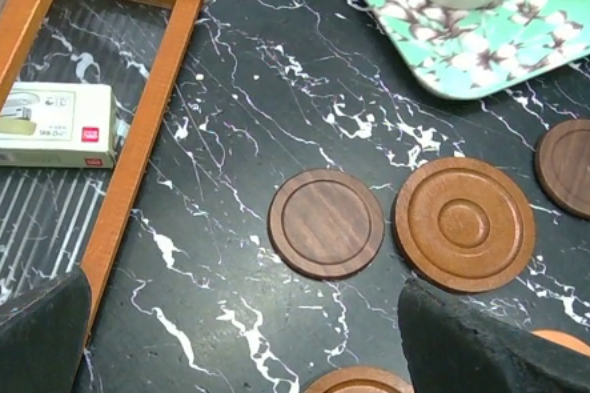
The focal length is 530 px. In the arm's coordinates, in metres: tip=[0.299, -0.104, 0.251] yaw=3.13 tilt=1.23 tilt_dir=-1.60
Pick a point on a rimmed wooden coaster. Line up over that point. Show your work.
Rimmed wooden coaster: at (462, 217)
Where the gripper would land: (230, 369)
Offset right in the picture ≈ 0.178 m
Offset up in the picture ≈ 0.114 m
Picture right, in the arm's axes = (cos(yaw), sin(yaw)) = (cos(3.13), sin(3.13)) = (-1.000, 0.012)
Picture up, in the arm's axes = (-sin(yaw), cos(yaw)) = (-0.012, -1.000)
Move = offset right × picture right + offset up × picture up = 0.178 × (-1.000, 0.012) + 0.114 × (-0.012, -1.000) = (-0.179, -0.112) m
New position = tip + move = (0.299, -0.104) + (-0.179, -0.112) = (0.120, -0.216) m
Length of the move = √((-0.179)² + (-0.112)²) = 0.211 m
Lined up before the move (within 0.02 m)? 0.211 ≥ 0.02, so no
